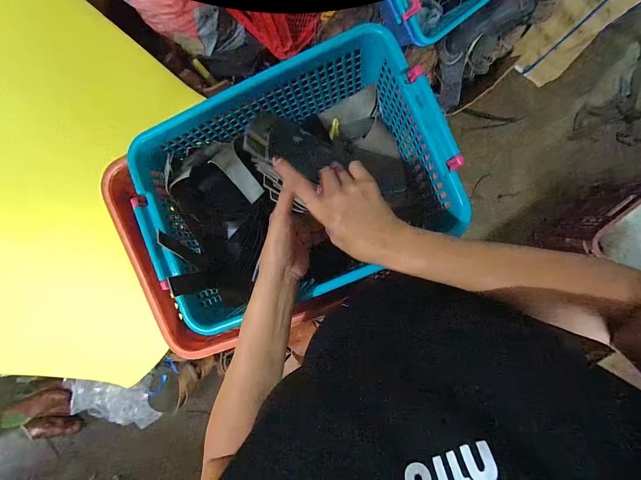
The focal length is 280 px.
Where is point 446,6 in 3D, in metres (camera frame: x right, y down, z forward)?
(0.346, -0.641, 0.769)

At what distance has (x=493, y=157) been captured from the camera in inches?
51.24

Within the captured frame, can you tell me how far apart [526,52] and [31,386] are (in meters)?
2.83

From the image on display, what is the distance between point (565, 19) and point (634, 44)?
488mm

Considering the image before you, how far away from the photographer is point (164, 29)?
1033mm

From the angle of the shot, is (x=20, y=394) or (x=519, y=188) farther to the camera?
(x=20, y=394)

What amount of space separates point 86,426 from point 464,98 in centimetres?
243.3

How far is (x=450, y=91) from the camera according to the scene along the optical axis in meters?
1.03

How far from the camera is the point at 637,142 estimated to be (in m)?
1.19

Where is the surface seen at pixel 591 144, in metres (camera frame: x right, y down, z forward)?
(1.235, -0.435, 1.276)

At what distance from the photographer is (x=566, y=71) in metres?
1.14

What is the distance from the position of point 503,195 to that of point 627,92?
64.3cm

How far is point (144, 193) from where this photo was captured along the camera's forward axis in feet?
1.36

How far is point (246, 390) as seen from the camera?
1.023 ft

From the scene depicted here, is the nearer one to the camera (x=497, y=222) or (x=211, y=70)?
(x=211, y=70)

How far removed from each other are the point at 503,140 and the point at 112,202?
1479 millimetres

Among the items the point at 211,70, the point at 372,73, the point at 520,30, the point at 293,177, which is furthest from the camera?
the point at 211,70

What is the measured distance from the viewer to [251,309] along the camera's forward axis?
323 mm

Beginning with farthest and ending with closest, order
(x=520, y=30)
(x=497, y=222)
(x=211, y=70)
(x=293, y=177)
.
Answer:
(x=497, y=222) → (x=211, y=70) → (x=520, y=30) → (x=293, y=177)

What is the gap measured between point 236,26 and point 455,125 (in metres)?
1.02

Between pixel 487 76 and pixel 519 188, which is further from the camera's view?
pixel 519 188

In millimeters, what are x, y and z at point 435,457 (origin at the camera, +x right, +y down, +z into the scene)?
(61, 115, 148)

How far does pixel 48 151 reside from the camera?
87.1 cm
